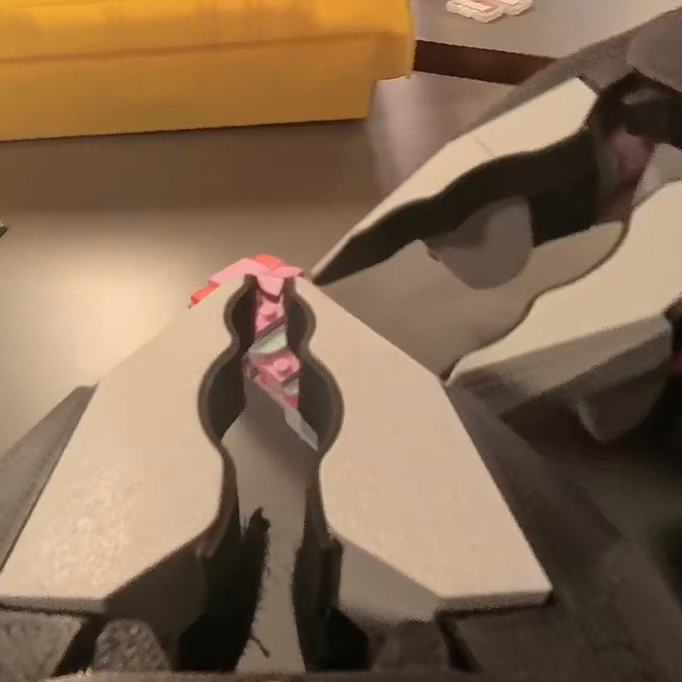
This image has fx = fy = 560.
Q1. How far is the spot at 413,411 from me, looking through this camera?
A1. 93 mm.

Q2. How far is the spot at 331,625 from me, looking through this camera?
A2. 161 mm.

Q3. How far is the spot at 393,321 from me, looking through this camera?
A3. 237 mm.

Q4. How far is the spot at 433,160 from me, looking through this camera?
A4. 188 mm.

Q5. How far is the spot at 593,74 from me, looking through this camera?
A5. 180 mm.

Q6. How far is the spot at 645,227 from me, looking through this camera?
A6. 142 mm.

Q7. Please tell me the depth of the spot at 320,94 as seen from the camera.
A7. 316 mm.

